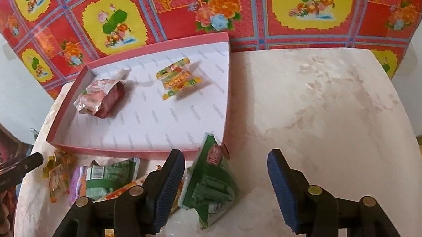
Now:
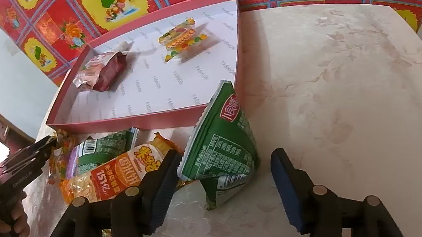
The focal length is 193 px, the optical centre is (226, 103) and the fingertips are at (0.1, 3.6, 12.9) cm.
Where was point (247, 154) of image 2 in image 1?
[229, 188]
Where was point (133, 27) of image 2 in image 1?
[131, 56]
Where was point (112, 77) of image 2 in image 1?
[112, 104]
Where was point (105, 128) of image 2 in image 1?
[107, 153]
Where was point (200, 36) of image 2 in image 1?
[194, 79]
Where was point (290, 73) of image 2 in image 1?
[270, 119]
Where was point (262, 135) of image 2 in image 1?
[243, 173]
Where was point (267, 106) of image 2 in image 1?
[249, 148]
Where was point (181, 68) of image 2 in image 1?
[176, 105]
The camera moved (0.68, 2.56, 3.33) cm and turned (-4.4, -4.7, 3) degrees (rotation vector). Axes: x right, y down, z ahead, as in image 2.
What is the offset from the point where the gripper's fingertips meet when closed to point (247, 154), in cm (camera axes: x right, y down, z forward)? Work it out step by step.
In image 1: (229, 188)
Lens distortion: too large to triangulate
Estimated depth ≈ 10.2 cm
Right of the camera = (x - centre x) * depth / focal length = (247 - 226) * 10.2 / 193 = 1.1 cm
Down from the camera = (y - centre y) * depth / focal length = (154 - 103) * 10.2 / 193 = 2.7 cm
From the fingertips = (right, down, depth) - fingertips = (1.1, 2.7, 10.2) - (0.1, 3.6, 12.9) = (1.0, -0.9, -2.7) cm
Is that point where the fingertips would close? maybe
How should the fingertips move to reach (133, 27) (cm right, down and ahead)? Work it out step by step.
In image 1: (131, 56)
Lens distortion: too large to triangulate
Estimated depth ≈ 26.4 cm
Right of the camera ≈ -14.9 cm
Down from the camera ≈ -12.1 cm
From the fingertips = (right, down, depth) - fingertips = (-14.9, -12.1, 26.4) - (0.1, 3.6, 12.9) = (-15.0, -15.7, 13.5) cm
Is that point where the fingertips would close? no
